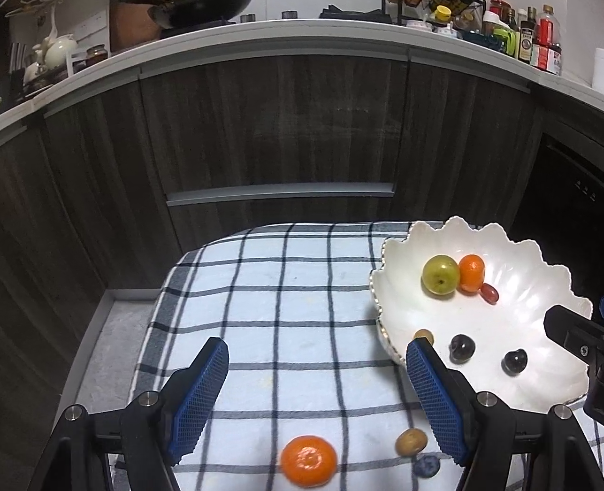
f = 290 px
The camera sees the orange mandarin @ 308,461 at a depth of 0.166 metres.
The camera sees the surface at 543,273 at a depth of 0.281 metres.
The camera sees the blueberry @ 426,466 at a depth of 0.166 metres.
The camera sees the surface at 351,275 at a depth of 0.364 metres.
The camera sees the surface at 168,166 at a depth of 0.633 metres.
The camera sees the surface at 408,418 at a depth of 0.215 metres.
